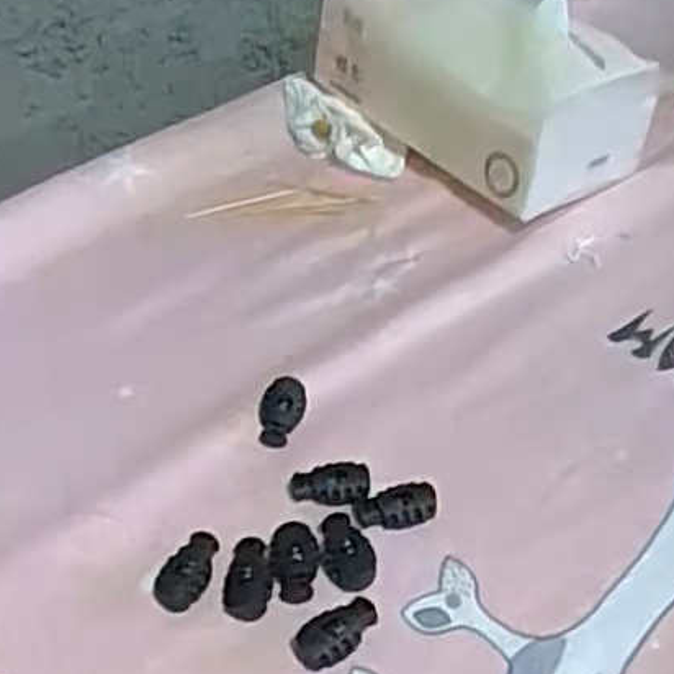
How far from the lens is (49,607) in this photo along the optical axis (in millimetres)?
355

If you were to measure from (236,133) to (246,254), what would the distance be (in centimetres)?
8.9

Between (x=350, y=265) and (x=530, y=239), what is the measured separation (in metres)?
0.085

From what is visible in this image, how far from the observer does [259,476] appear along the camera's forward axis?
38.9cm

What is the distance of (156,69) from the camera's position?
846 mm

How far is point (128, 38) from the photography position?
820 millimetres

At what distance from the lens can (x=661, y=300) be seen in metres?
0.449

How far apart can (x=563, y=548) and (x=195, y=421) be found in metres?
0.153

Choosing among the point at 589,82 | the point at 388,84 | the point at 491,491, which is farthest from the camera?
the point at 388,84

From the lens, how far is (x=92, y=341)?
17.56 inches

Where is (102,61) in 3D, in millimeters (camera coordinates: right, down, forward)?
(-183, -215, 815)

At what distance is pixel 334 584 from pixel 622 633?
0.098m

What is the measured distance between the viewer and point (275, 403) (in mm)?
406

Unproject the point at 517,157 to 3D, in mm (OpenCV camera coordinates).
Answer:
(83, -83, 473)

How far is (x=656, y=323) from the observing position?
441mm

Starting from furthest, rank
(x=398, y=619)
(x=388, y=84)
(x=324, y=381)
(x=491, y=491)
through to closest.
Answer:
1. (x=388, y=84)
2. (x=324, y=381)
3. (x=491, y=491)
4. (x=398, y=619)

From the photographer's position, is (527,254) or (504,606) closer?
(504,606)

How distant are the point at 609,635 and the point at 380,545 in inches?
3.30

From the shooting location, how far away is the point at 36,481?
39.5cm

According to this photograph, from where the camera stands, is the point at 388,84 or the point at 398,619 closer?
the point at 398,619

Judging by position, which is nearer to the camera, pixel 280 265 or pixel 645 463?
pixel 645 463

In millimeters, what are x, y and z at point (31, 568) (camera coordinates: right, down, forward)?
(-108, 82, 364)

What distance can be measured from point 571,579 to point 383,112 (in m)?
0.283
